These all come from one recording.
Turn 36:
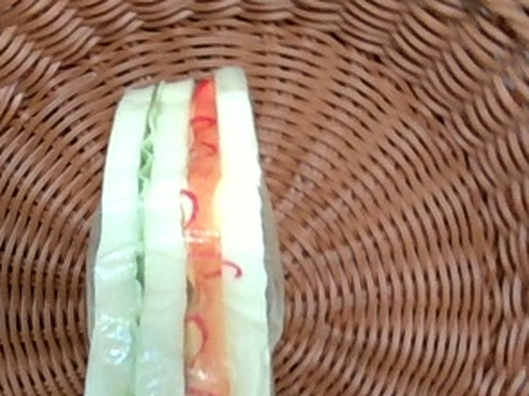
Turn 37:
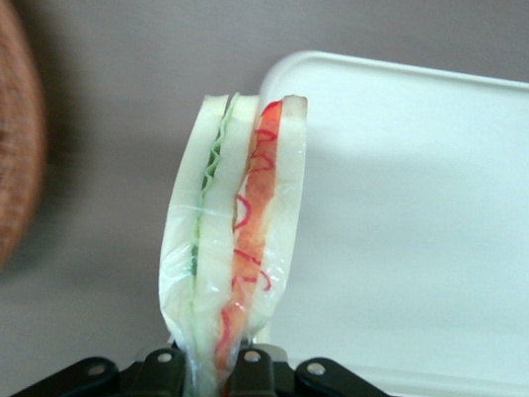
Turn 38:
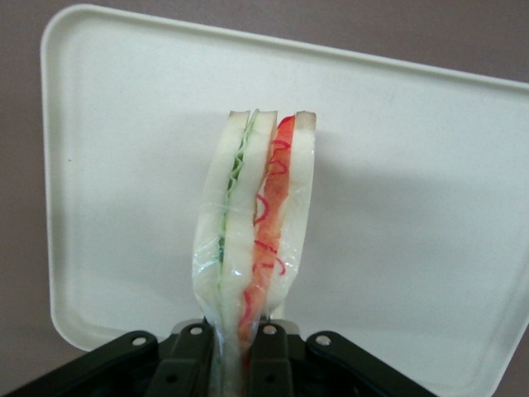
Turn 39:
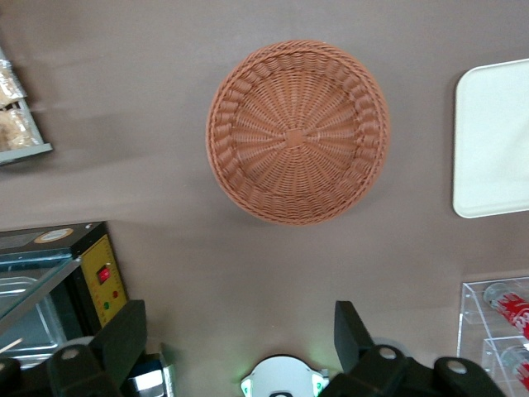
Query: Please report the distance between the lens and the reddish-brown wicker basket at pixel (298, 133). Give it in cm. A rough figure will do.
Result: 55 cm.
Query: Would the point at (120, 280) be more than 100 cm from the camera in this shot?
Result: No.
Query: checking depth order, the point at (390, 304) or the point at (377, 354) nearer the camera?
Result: The point at (377, 354).
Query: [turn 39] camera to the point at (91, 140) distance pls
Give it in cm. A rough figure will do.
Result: 58 cm.
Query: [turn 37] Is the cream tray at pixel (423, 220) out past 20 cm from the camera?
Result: Yes.
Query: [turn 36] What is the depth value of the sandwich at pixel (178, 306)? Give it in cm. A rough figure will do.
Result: 19 cm.
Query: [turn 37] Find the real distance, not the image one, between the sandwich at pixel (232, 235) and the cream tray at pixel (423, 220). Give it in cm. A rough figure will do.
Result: 21 cm.
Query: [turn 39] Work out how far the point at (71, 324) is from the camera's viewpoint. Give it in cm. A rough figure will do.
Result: 55 cm.
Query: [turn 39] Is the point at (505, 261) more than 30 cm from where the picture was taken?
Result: Yes.
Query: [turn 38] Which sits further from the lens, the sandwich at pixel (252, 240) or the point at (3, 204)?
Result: The point at (3, 204).
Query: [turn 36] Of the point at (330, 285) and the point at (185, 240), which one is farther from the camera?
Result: The point at (330, 285).
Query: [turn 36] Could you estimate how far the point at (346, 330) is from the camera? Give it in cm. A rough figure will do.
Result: 28 cm.
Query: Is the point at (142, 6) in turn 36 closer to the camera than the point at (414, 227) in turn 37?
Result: Yes.
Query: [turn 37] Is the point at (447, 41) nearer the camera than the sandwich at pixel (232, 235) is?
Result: No.
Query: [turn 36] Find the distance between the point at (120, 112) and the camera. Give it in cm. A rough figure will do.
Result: 24 cm.
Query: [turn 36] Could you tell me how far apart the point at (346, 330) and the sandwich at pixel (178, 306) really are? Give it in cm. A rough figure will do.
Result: 11 cm.
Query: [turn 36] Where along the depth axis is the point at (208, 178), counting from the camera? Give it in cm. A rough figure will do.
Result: 22 cm.
